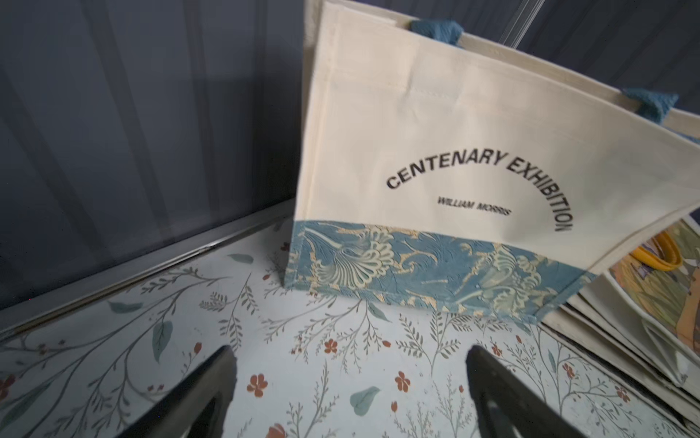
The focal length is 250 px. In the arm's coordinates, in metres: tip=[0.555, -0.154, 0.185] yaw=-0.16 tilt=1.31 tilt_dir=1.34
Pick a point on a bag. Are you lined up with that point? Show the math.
Bag: pixel (455, 151)
Where the gripper would land if lowered straight down: (298, 435)
Error right in the picture ~ 0.064 m
Error up in the picture ~ 0.115 m
Picture right, in the arm's axes = (cos(yaw), sin(yaw)) = (cos(-0.16), sin(-0.16)) = (0.987, -0.159)
Picture up, in the arm's axes = (-sin(yaw), cos(yaw)) = (0.159, 0.987)
Move = error right * picture right + error up * picture up = 0.064 * (0.987, -0.159) + 0.115 * (0.159, 0.987) = (0.081, 0.103) m
Target = tip + move = (0.555, -0.154) + (0.081, 0.103) = (0.636, -0.051) m
Length of the move = sqrt(0.081**2 + 0.103**2) = 0.131 m
Lined up (within 0.02 m)? 0.131 >= 0.02, so no
